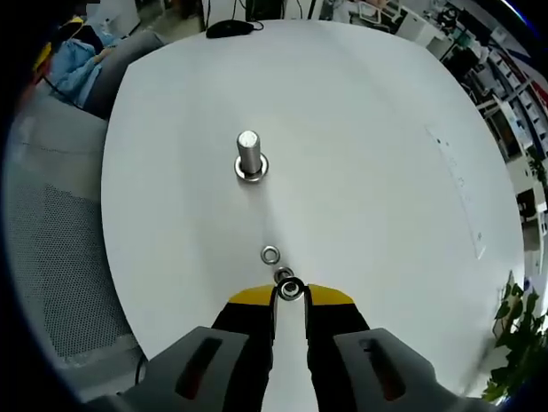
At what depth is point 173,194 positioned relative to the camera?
19.7cm

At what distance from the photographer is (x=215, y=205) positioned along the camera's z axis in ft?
0.645

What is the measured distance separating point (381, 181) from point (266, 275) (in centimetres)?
18.4

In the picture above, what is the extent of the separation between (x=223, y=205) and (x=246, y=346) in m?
0.159

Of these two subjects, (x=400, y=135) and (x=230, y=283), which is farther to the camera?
(x=400, y=135)

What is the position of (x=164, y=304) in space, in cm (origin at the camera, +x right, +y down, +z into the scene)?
(-12.7, 11.2, 16.6)

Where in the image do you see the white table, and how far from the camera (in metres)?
(369, 169), 0.218 metres

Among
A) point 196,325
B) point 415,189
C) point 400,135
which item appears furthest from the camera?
point 400,135

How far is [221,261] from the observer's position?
18.3 centimetres

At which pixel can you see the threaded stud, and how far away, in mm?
(250, 154), 155 mm

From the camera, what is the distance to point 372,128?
23.6cm

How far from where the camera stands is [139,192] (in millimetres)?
195

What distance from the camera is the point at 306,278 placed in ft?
0.601

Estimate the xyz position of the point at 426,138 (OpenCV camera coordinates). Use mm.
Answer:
(279, -124, 244)

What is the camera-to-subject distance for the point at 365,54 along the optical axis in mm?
300

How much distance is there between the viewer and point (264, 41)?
28.4cm

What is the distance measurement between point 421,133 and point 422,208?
153 millimetres

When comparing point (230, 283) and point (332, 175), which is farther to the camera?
point (332, 175)

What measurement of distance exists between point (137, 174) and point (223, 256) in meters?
0.163

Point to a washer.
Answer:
(290, 289)
